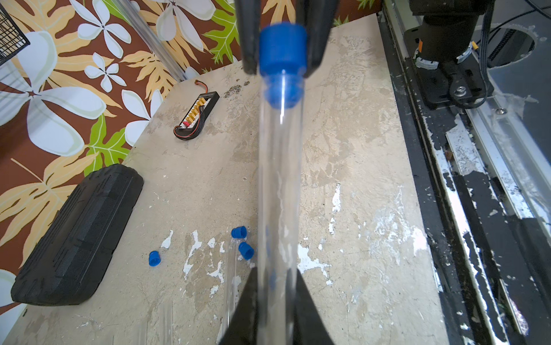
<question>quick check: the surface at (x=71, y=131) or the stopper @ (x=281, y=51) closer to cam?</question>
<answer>the stopper @ (x=281, y=51)</answer>
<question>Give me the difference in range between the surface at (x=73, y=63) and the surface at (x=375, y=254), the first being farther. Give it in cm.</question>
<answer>~28.7 cm</answer>
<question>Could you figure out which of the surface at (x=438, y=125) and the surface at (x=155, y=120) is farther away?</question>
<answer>the surface at (x=155, y=120)</answer>
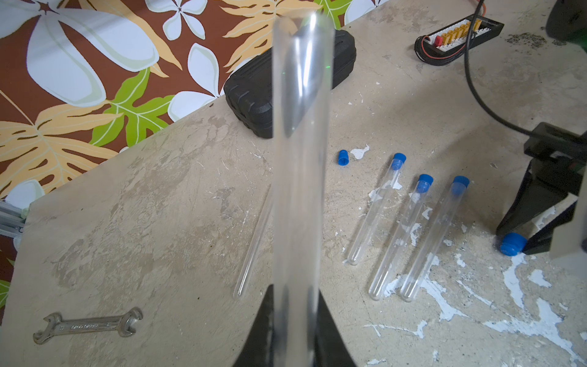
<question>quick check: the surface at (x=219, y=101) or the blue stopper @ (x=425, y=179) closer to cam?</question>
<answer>the blue stopper @ (x=425, y=179)</answer>
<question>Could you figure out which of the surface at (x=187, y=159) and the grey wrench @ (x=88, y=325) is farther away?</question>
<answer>the surface at (x=187, y=159)</answer>
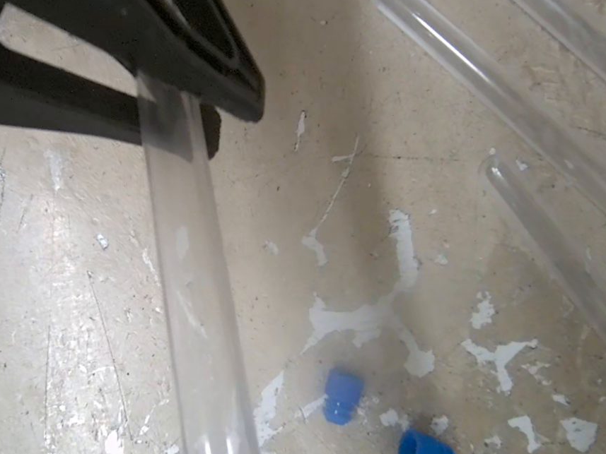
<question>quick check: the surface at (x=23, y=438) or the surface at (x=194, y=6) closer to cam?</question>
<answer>the surface at (x=194, y=6)</answer>
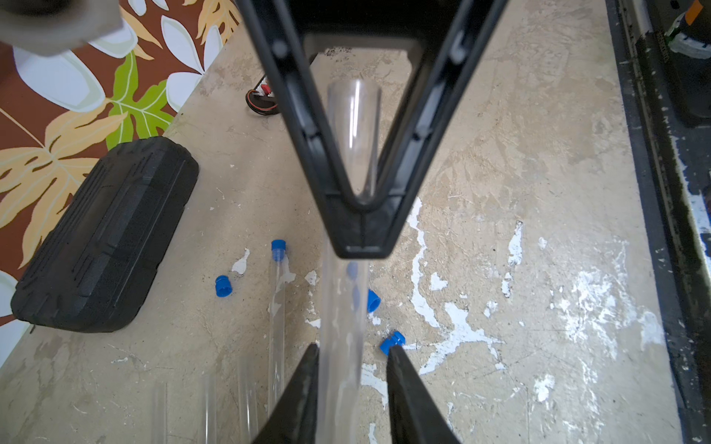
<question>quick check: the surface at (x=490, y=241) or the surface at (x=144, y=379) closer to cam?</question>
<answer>the surface at (x=490, y=241)</answer>
